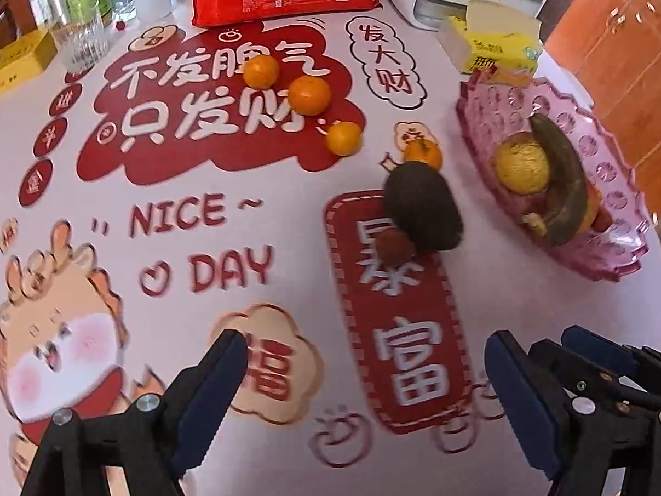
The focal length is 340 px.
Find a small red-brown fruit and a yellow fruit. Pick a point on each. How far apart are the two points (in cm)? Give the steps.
Small red-brown fruit: at (397, 246), depth ≈ 26.8 cm
Yellow fruit: at (522, 163), depth ≈ 30.0 cm
Offset in the image plane ≈ 15.4 cm
Depth offset = 30.0 − 26.8 = 3.2 cm
Distance = √(offset in the image plane² + depth offset²) = √(15.4² + 3.2²) = 15.7 cm
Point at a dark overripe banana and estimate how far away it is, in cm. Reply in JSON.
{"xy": [561, 180], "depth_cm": 27.1}
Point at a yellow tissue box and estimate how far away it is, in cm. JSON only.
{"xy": [495, 43], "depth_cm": 39.8}
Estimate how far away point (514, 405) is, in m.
0.086
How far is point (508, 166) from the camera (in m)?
0.312
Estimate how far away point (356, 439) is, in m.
0.223
